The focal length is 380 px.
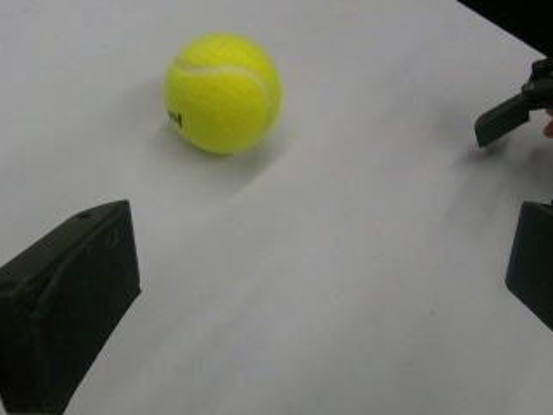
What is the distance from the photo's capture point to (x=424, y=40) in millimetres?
361

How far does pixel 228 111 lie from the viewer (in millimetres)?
191

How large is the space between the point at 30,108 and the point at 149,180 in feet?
0.280

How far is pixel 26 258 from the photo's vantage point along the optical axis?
0.216ft

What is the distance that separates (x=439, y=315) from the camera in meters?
0.219

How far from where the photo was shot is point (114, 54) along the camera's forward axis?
261 millimetres

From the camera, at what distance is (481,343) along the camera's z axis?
0.216m

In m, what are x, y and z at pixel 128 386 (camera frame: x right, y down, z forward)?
(-0.065, 0.079, 0.166)

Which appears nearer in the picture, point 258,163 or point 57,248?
point 57,248

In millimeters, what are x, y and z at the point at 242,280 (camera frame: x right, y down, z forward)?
(-18, 39, 202)

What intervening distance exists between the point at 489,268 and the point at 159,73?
26.0 cm

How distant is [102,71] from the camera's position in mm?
251

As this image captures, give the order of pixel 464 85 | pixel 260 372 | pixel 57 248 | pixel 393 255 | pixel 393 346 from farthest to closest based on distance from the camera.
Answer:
pixel 464 85 > pixel 393 255 > pixel 393 346 > pixel 260 372 > pixel 57 248

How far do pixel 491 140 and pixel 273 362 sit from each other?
0.225 meters

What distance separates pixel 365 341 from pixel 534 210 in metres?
0.138

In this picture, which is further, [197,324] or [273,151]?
[273,151]

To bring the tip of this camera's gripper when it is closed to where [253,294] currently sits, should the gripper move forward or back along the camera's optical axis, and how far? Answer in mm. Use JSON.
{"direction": "forward", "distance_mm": 88}

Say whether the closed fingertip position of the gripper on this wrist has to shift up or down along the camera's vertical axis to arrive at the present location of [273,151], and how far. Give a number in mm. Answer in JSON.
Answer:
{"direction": "up", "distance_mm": 39}

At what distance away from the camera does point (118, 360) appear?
0.558 feet

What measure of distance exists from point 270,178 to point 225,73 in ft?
0.245

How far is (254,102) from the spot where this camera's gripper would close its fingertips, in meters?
0.102

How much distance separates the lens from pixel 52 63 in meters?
0.244

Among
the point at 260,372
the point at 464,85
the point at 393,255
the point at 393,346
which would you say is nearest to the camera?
the point at 260,372

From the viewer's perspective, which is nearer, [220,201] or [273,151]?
[220,201]

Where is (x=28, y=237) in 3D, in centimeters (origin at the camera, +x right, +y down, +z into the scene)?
(-12.3, 1.5, 18.7)

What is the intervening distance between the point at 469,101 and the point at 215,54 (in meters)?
0.249

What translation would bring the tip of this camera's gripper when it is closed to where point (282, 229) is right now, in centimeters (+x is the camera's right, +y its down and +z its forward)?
(-0.8, 1.1, 11.2)
